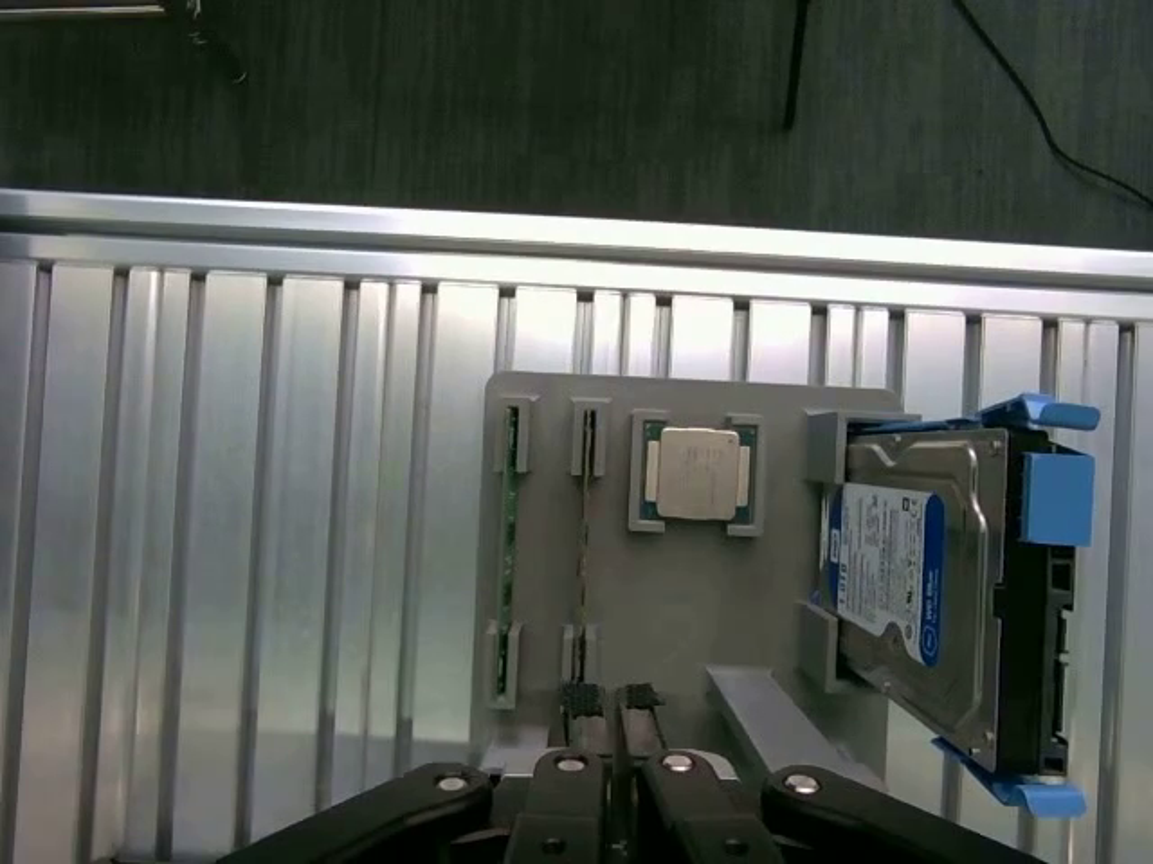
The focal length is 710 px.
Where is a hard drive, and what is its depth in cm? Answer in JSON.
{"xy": [950, 598], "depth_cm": 22.8}
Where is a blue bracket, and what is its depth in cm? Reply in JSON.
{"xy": [1047, 800], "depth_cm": 19.4}
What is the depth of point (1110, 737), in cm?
35.9
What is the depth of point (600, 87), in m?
1.213
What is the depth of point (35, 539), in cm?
35.5
